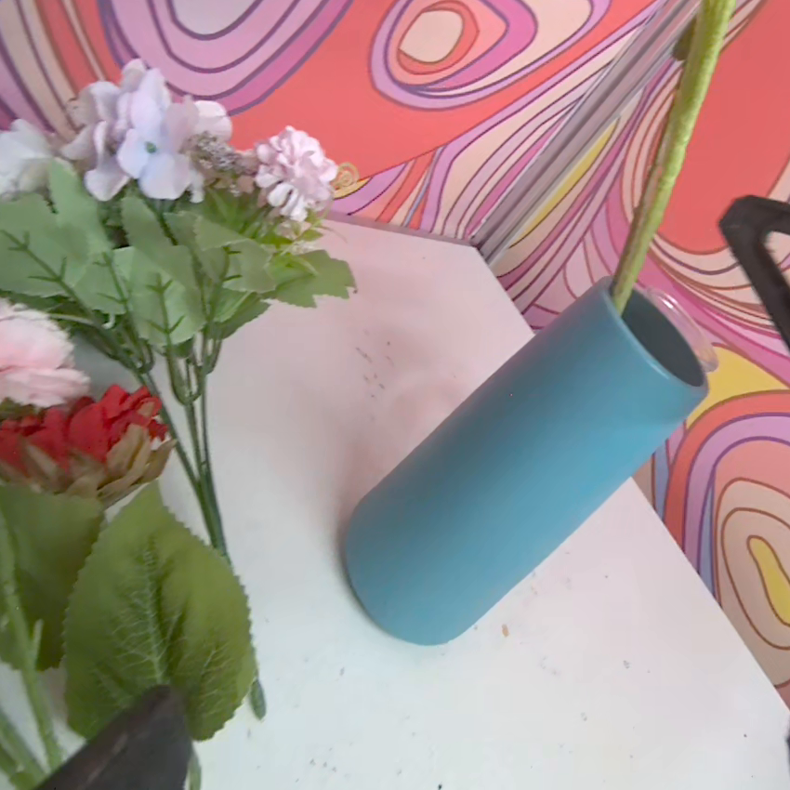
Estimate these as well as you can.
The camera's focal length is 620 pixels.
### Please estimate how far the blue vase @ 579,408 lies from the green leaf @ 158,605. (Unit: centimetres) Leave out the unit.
18.5

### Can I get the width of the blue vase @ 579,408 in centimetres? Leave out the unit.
8.1

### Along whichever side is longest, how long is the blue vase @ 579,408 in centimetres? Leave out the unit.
22.1

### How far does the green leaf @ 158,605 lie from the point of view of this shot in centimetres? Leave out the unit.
23.8

